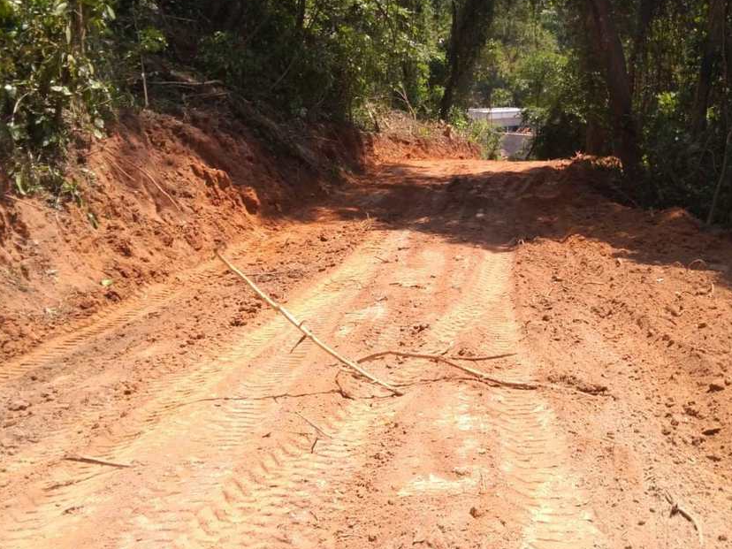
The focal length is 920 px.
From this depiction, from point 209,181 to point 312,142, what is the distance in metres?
3.81

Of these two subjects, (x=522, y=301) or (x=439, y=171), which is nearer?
(x=522, y=301)

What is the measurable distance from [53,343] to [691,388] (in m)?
4.39

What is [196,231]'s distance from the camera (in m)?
9.65

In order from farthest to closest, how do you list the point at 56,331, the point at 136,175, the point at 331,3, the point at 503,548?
the point at 331,3
the point at 136,175
the point at 56,331
the point at 503,548

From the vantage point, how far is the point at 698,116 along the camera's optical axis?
1112 centimetres

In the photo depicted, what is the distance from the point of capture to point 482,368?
5847mm

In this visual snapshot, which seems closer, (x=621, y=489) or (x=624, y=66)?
(x=621, y=489)

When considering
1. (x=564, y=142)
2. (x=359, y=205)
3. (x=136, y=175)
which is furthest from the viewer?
(x=564, y=142)

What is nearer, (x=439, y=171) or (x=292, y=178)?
(x=292, y=178)

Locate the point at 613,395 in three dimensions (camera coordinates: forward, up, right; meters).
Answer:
(5.40, -0.71, 1.47)

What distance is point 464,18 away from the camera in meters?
26.9

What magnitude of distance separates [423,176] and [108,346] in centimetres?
929

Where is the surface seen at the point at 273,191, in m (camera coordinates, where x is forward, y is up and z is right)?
(11.83, 1.07, -1.17)

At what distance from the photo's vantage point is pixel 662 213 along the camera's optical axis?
34.5 feet

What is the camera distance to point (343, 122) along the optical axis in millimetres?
15876

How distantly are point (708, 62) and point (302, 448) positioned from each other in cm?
841

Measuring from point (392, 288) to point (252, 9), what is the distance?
7.53m

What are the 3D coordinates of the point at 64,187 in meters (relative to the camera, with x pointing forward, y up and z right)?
(8.19, 0.76, -2.60)

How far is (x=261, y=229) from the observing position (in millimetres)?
10762

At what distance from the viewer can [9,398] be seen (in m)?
5.77

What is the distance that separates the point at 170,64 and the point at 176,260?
4.18 metres

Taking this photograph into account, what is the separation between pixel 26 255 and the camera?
24.4 ft
